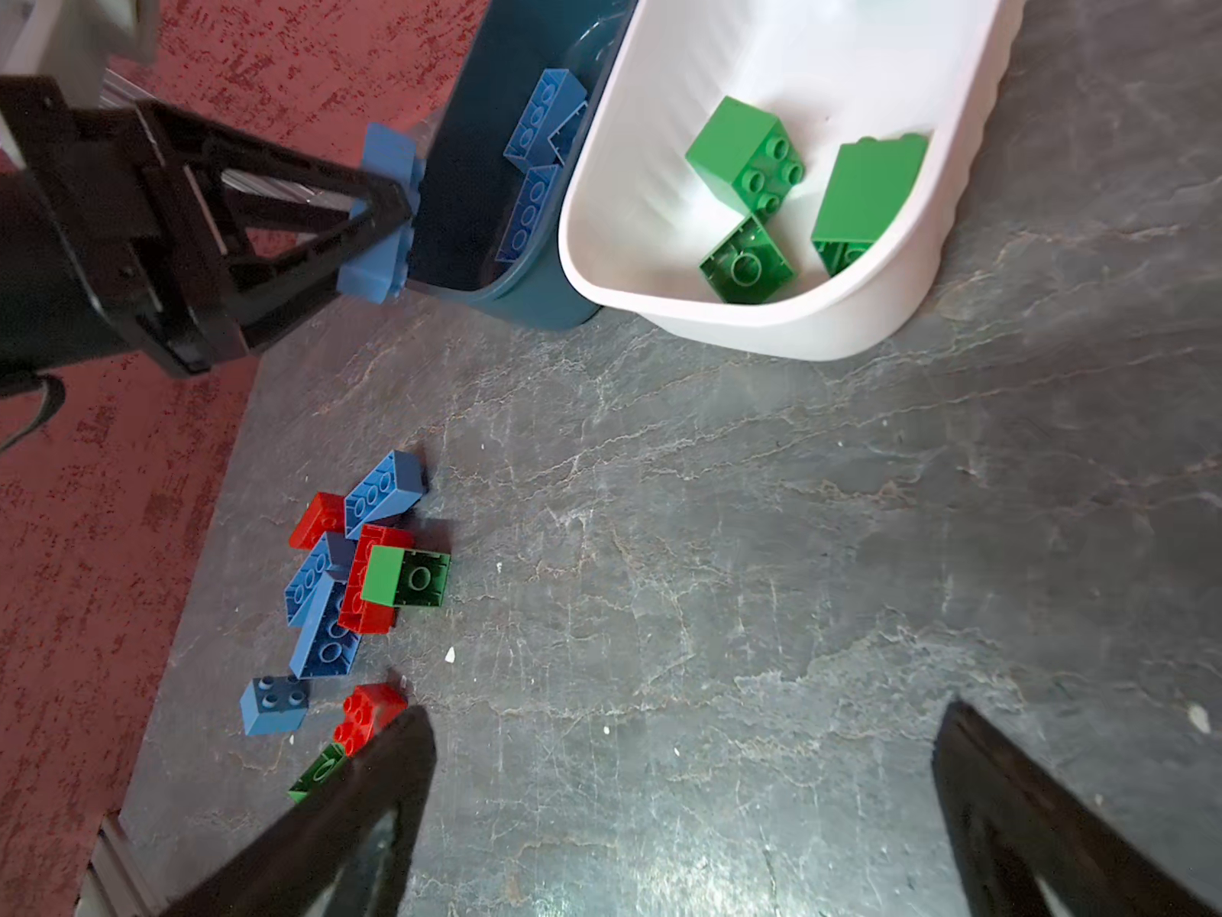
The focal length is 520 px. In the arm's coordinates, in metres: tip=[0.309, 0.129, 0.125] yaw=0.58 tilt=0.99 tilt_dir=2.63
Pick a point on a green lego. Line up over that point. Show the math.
Green lego: at (743, 157)
Going straight down, the gripper lands at: (855, 700)
Gap right in the picture ≈ -0.009 m
Gap up in the picture ≈ 0.205 m
Picture right, in the arm's axes = (cos(yaw), sin(yaw)) = (cos(0.58), sin(0.58)) = (0.836, 0.548)
Picture up, in the arm's axes = (-sin(yaw), cos(yaw)) = (-0.548, 0.836)
Move = gap right × picture right + gap up × picture up = -0.009 × (0.836, 0.548) + 0.205 × (-0.548, 0.836) = (-0.120, 0.166) m
Goal = tip + move = (0.309, 0.129) + (-0.120, 0.166) = (0.189, 0.295) m
Length of the move = √((-0.120)² + 0.166²) = 0.205 m
Lined up to begin with (within 0.02 m)? 0.205 ≥ 0.02, so no
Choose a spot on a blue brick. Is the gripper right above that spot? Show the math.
Blue brick: at (275, 698)
Going straight down, the gripper lands at: (855, 700)
Gap right in the picture ≈ -0.408 m
Gap up in the picture ≈ -0.010 m
Picture right, in the arm's axes = (cos(yaw), sin(yaw)) = (cos(0.58), sin(0.58)) = (0.836, 0.548)
Picture up, in the arm's axes = (-sin(yaw), cos(yaw)) = (-0.548, 0.836)
Move = gap right × picture right + gap up × picture up = -0.408 × (0.836, 0.548) + (-0.010) × (-0.548, 0.836) = (-0.336, -0.232) m
Goal = tip + move = (0.309, 0.129) + (-0.336, -0.232) = (-0.027, -0.103) m
Length of the move = √((-0.336)² + (-0.232)²) = 0.408 m
Lined up (within 0.02 m)? 0.408 ≥ 0.02, so no
